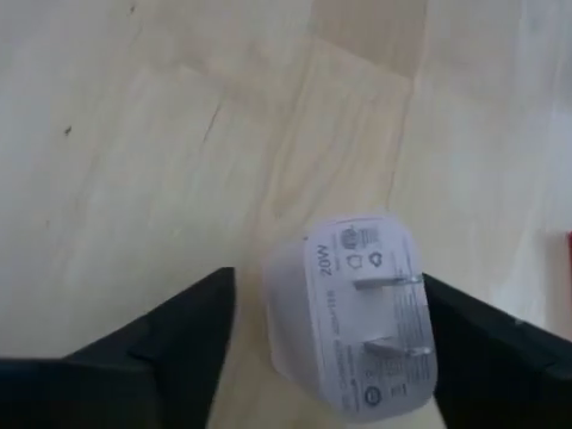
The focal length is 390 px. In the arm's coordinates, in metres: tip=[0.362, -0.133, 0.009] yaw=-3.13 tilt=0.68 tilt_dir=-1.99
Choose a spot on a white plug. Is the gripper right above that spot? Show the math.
White plug: pixel (356, 314)
Spot straight below the gripper: (318, 285)
Gap right in the picture ≈ -0.004 m
Gap up in the picture ≈ -0.009 m
Picture right, in the arm's axes = (cos(yaw), sin(yaw)) = (cos(-3.13), sin(-3.13)) = (-1.000, -0.012)
Picture up, in the arm's axes = (-sin(yaw), cos(yaw)) = (0.012, -1.000)
Move = gap right * picture right + gap up * picture up = -0.004 * (-1.000, -0.012) + (-0.009) * (0.012, -1.000) = (0.004, 0.009) m
Goal = tip + move = (0.362, -0.133) + (0.004, 0.009) = (0.366, -0.124) m
Distance to move = sqrt(0.004^2 + 0.009^2) = 0.010 m
Lined up (within 0.02 m)? 0.010 < 0.02, so yes
